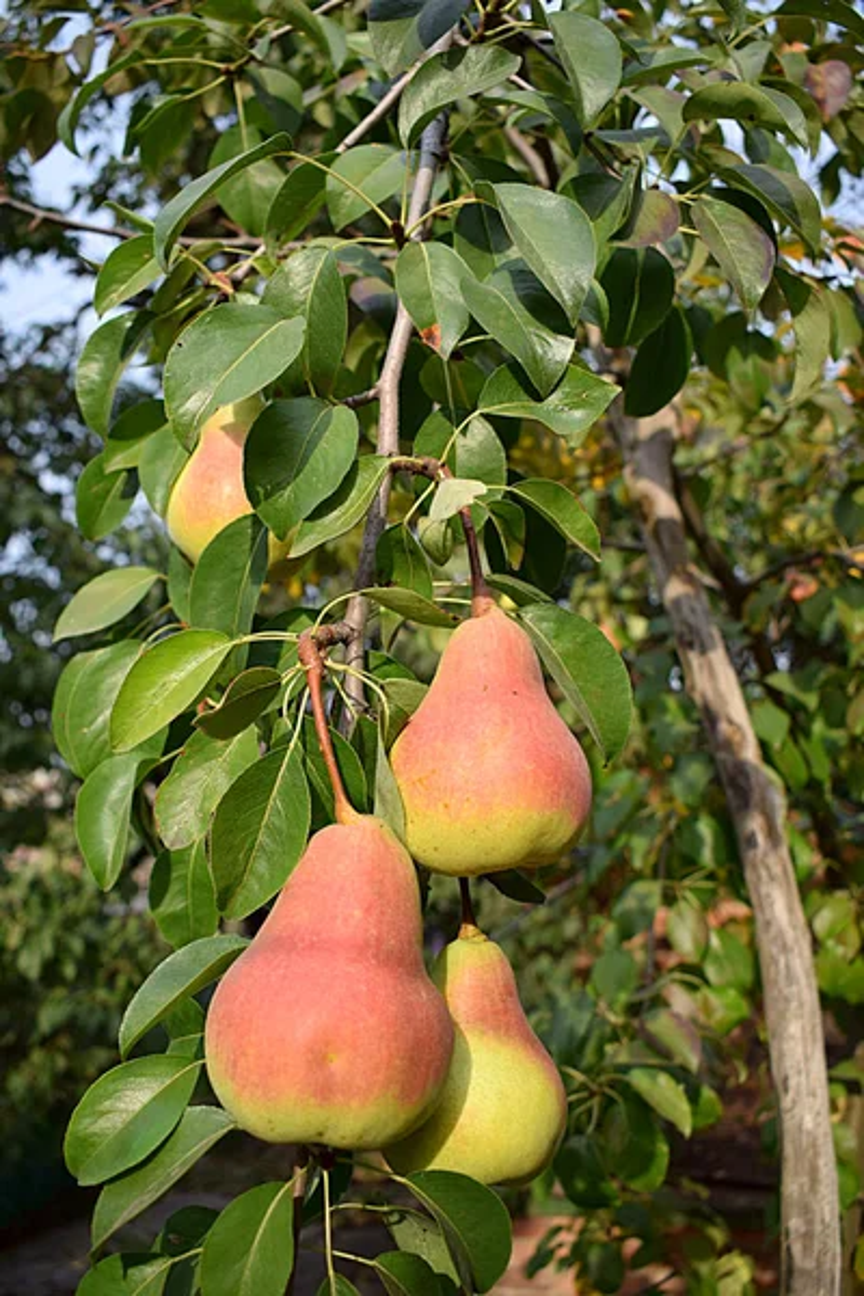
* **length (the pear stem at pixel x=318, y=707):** 2.6 inches.
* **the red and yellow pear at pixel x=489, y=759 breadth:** 2.6 inches.
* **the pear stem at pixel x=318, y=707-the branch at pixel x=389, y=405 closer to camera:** The pear stem.
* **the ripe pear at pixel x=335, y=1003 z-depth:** 25.0 inches.
